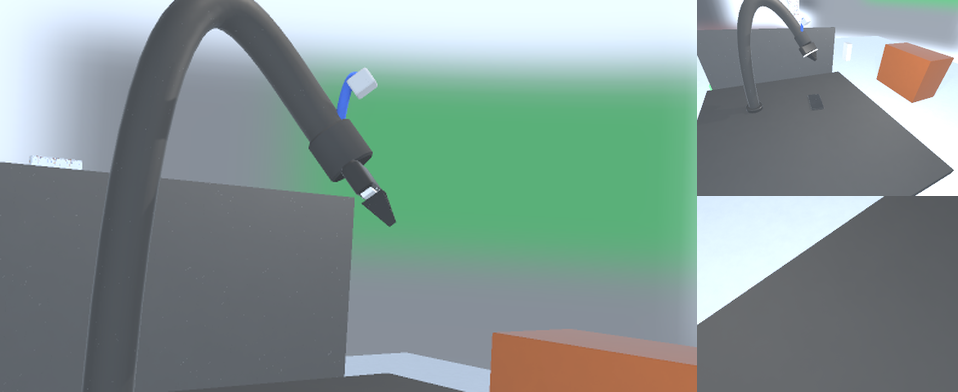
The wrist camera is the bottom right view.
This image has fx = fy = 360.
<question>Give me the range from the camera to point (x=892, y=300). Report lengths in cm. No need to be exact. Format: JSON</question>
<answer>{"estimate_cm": 53}</answer>
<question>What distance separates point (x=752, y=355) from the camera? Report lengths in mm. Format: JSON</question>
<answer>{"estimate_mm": 522}</answer>
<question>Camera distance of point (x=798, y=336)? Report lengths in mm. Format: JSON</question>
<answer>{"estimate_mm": 527}</answer>
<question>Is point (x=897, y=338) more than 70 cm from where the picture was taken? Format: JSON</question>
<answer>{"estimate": false}</answer>
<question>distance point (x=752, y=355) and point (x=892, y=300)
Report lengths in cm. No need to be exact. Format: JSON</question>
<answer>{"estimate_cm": 21}</answer>
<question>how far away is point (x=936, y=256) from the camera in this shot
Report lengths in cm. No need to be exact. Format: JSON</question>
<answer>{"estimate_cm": 57}</answer>
